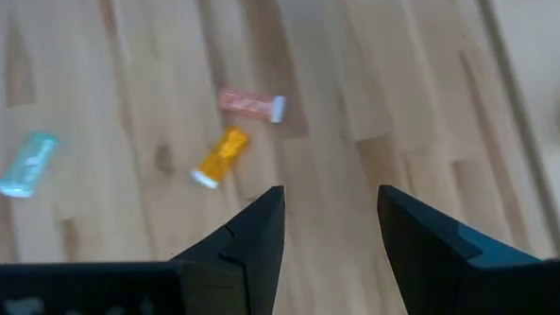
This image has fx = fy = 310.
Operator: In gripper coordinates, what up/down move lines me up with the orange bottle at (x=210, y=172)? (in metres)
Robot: Down 0.072 metres.
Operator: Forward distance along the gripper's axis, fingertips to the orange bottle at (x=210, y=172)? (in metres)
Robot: Roughly 0.169 metres.
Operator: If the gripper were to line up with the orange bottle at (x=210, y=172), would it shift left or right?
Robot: Left.
